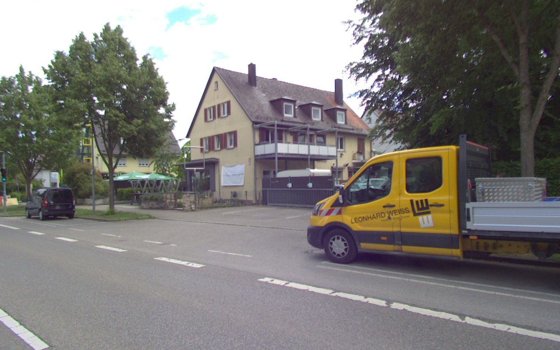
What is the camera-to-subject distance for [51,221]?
19991 millimetres

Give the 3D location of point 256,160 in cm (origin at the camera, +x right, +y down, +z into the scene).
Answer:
(-190, -111, 2887)

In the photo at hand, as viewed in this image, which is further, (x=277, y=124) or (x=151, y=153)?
(x=277, y=124)

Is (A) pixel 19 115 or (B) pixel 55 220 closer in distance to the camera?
(B) pixel 55 220

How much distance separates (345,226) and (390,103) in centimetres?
951

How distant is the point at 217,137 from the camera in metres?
32.9

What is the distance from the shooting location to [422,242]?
633 centimetres

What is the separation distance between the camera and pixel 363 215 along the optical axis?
7.08 meters

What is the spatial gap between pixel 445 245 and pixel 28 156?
109ft

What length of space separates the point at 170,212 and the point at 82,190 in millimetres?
17032

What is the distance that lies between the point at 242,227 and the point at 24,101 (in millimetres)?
26330

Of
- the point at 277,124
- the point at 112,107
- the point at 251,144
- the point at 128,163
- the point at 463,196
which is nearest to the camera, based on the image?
the point at 463,196

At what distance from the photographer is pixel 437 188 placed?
6.31 m

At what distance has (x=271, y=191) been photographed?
24914mm

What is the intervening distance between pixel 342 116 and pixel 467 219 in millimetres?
31999

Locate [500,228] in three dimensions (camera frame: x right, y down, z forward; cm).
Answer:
(323, 77, 554)

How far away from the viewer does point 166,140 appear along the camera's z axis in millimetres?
20299

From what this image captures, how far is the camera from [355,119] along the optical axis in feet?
131

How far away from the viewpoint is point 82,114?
55.1 feet

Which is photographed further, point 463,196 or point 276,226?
point 276,226

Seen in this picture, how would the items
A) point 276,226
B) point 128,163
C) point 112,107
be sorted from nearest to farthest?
point 276,226
point 112,107
point 128,163

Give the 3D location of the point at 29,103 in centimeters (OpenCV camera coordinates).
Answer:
(-2018, -559, 2861)

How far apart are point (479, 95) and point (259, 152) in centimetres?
1676
